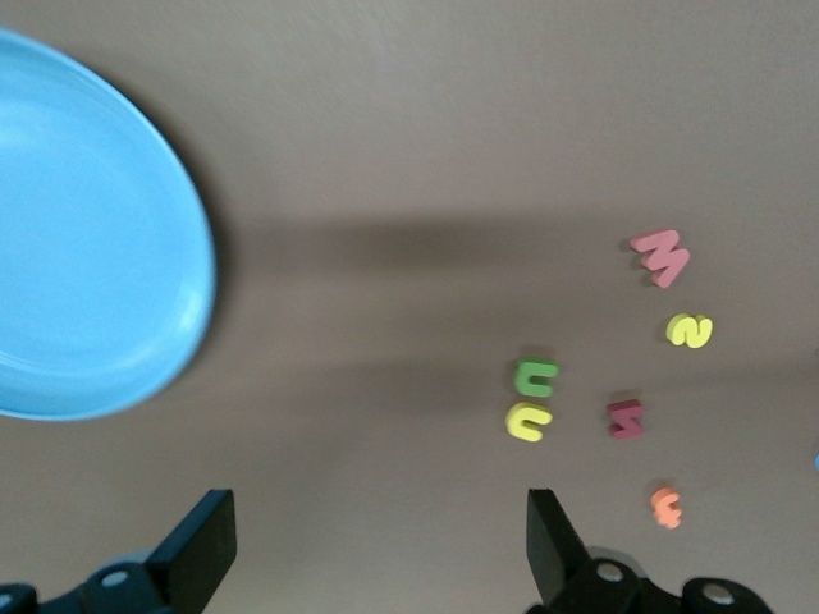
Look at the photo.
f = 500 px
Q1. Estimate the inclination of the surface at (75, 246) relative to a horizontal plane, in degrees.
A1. 2

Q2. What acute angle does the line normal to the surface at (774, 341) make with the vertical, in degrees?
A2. 0

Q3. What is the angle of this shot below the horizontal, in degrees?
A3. 71

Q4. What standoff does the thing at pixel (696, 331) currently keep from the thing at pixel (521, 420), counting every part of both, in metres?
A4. 0.087

